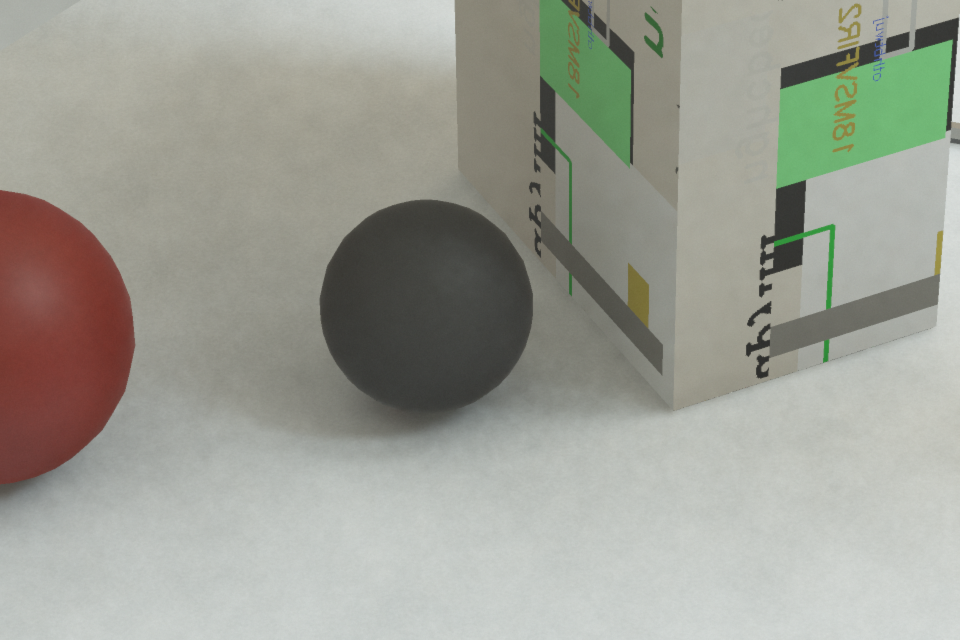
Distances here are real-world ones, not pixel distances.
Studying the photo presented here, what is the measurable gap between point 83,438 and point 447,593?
0.253 feet

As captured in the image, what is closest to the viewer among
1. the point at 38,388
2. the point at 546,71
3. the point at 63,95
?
the point at 38,388

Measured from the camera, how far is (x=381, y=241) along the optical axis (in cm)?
70.3

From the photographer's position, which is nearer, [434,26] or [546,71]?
[546,71]

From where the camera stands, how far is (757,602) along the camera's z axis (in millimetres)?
677

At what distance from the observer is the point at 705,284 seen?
0.71 meters

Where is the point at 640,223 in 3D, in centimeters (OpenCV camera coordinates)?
(3.2, -1.9, 71.2)

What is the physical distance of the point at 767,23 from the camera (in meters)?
0.68

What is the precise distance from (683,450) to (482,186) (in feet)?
0.32

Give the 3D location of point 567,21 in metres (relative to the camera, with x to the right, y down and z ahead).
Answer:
(0.018, -0.060, 0.717)

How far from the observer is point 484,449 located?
715 mm

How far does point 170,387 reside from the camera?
0.73m

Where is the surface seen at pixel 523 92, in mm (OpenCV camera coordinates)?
(9, -48, 748)

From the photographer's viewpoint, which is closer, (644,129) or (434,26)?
(644,129)

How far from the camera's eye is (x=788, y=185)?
0.70 metres

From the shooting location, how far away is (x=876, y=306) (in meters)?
0.73

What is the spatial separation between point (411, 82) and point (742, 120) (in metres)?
0.15

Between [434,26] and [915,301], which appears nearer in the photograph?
[915,301]

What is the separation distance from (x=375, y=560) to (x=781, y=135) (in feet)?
0.37

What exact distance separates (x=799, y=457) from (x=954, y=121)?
0.422ft

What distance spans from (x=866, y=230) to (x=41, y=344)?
0.552 ft

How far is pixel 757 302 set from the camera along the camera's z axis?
71.8 centimetres

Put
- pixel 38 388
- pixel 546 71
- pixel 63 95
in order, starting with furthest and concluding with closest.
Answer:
pixel 63 95, pixel 546 71, pixel 38 388
